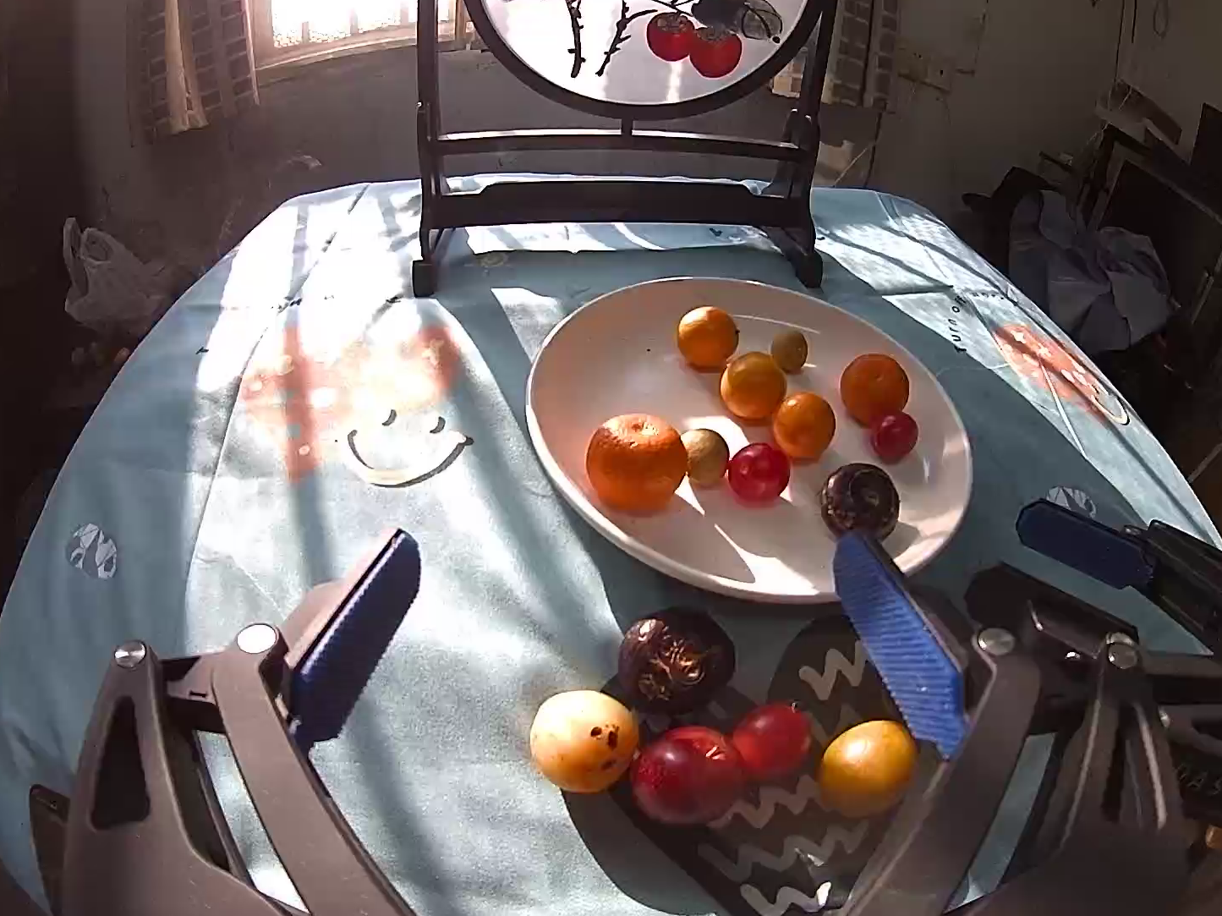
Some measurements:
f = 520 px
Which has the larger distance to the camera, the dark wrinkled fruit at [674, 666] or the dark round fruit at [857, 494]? the dark round fruit
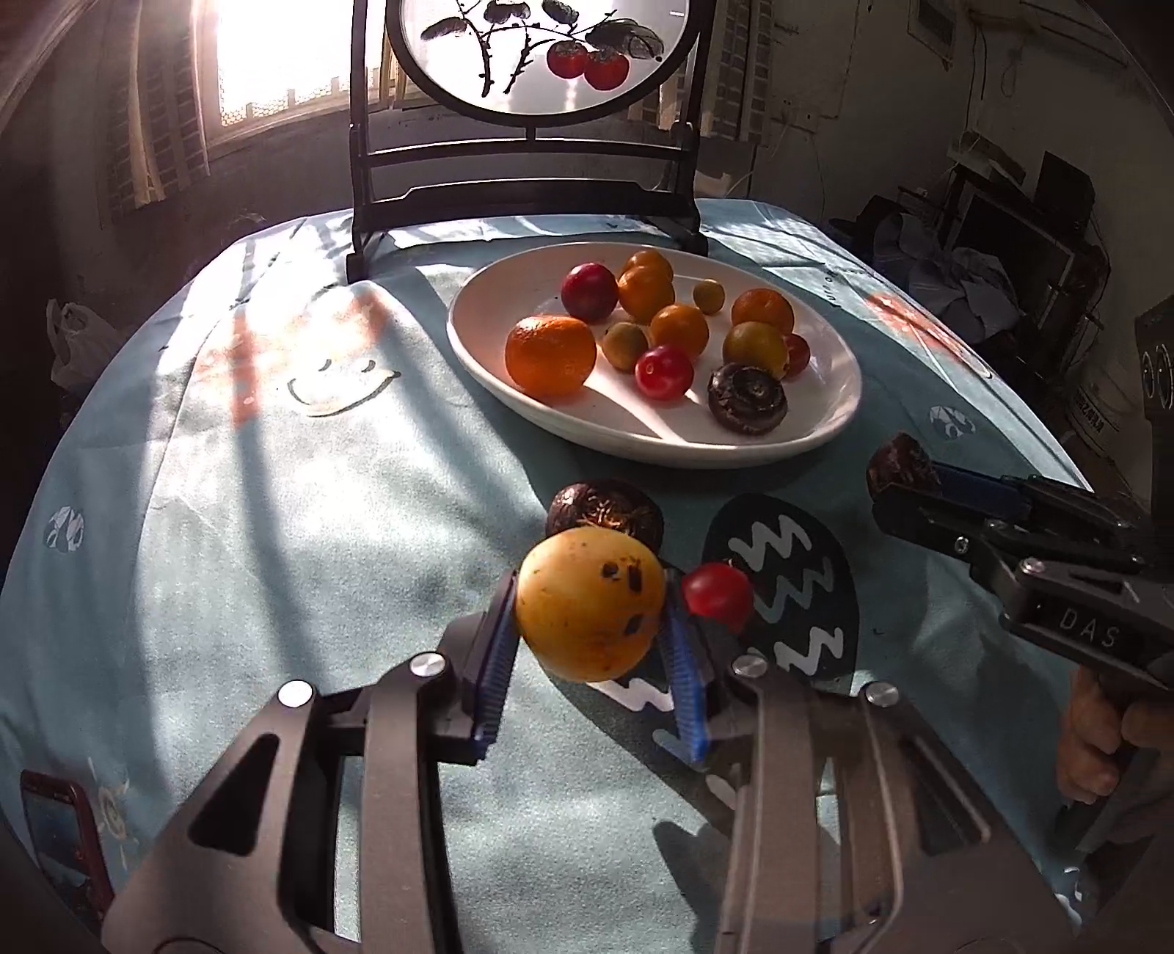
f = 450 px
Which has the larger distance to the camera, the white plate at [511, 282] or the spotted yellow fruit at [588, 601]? the white plate
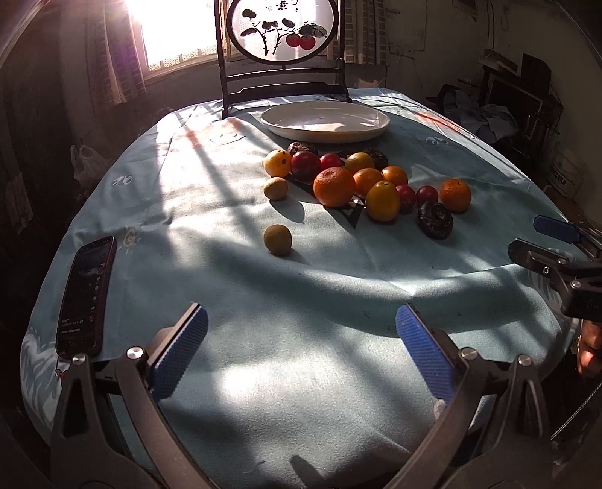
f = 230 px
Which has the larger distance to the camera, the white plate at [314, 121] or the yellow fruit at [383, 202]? the white plate
